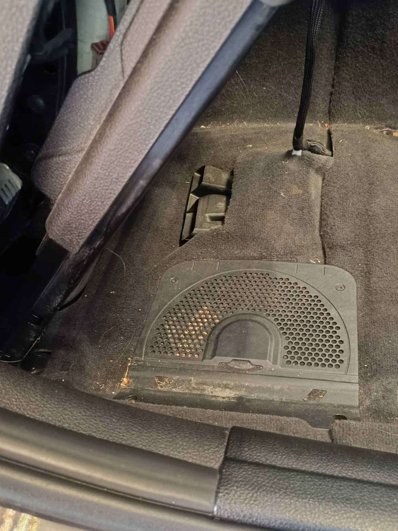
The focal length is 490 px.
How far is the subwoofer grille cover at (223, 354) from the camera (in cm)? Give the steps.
Endpoints: (127, 369), (359, 402)
Physical size: about 24.9 cm
Size in pixels = sqrt((359 - 127)^2 + (402 - 369)^2) = 234 px
Distance from the camera = focal length * physical size / size in pixels = 490 * 24.9 / 234 = 52.1 cm
